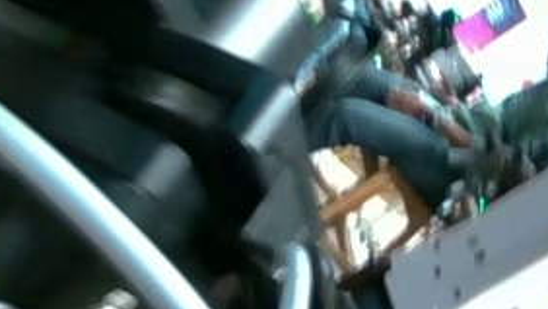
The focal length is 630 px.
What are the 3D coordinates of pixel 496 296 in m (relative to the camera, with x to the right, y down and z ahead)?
(0.133, 0.084, 0.380)

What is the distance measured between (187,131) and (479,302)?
0.325m

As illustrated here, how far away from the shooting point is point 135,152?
102mm

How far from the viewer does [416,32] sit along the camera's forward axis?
256.0cm

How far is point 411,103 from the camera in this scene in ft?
6.526

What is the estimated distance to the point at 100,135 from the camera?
10.2 centimetres

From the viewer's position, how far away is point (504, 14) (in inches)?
105.31

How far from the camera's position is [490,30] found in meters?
2.656

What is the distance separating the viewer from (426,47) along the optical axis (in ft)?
8.338

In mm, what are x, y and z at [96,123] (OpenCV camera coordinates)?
(-29, -5, 103)

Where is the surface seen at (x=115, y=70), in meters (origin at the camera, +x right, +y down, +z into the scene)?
(-0.027, -0.015, 0.109)

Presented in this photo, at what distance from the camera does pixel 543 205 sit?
1.203 ft

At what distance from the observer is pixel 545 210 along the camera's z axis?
36.5 centimetres

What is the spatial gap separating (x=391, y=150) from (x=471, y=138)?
0.789 feet
